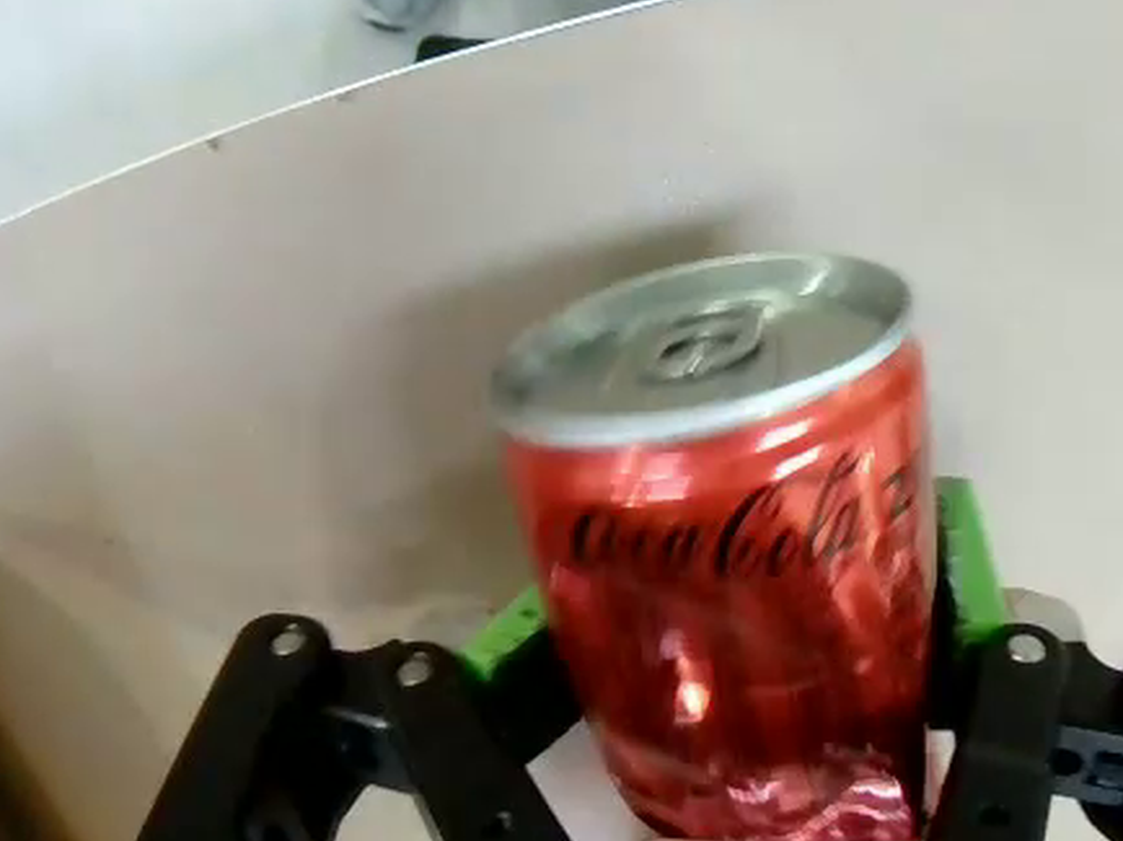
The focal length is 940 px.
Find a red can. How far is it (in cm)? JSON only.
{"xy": [718, 417], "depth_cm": 9.2}
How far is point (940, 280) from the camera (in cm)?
16.6
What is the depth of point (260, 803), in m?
0.078
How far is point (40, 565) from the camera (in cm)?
12.0
